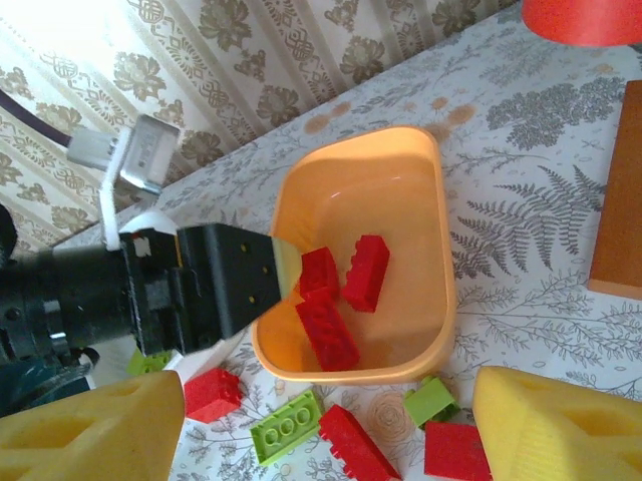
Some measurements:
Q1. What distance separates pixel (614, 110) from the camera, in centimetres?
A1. 36.6

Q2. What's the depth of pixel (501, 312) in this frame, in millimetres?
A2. 309

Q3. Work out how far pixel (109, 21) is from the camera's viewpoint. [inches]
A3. 18.8

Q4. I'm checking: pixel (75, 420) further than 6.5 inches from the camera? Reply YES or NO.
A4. NO.

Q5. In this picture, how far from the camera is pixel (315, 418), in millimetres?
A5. 315

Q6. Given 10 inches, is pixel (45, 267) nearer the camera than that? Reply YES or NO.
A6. YES.

